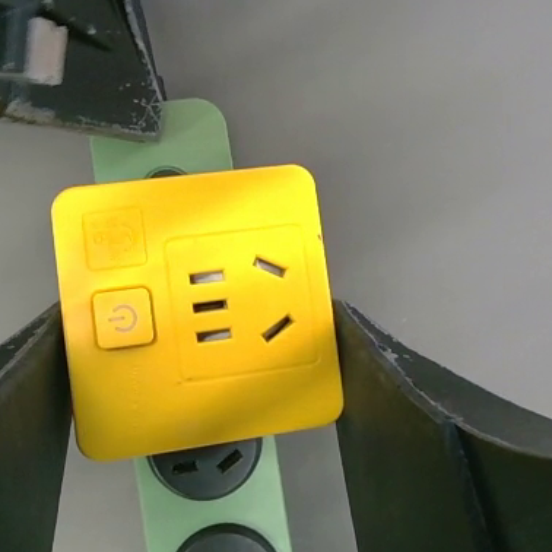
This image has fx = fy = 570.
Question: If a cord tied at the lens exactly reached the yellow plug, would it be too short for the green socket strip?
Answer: yes

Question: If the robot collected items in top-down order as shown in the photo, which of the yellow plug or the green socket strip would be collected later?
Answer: the yellow plug

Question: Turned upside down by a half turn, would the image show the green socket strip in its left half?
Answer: no

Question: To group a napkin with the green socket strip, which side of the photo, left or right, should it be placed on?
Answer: left

